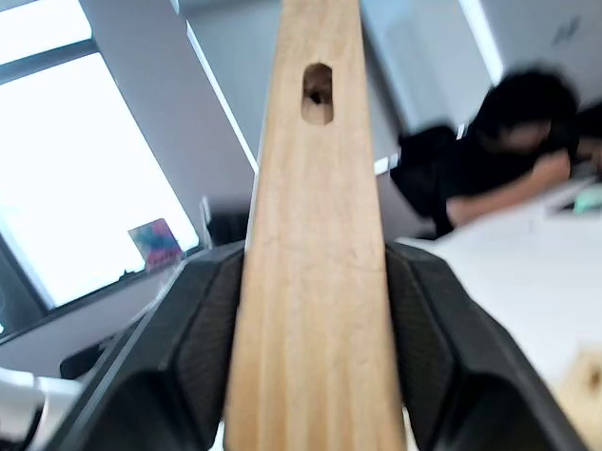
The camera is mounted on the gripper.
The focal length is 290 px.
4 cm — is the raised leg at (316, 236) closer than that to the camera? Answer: No
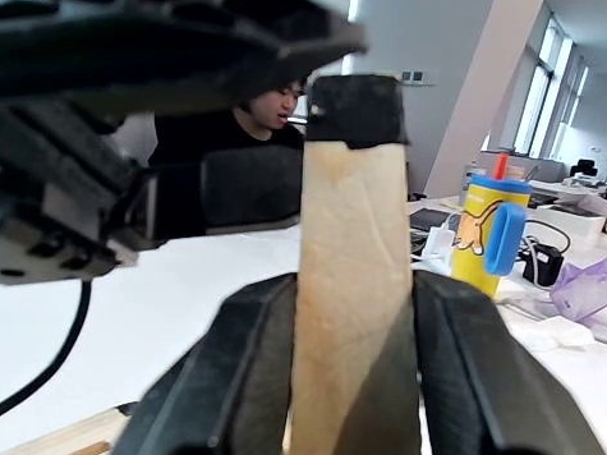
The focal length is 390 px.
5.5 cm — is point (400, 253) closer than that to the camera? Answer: No
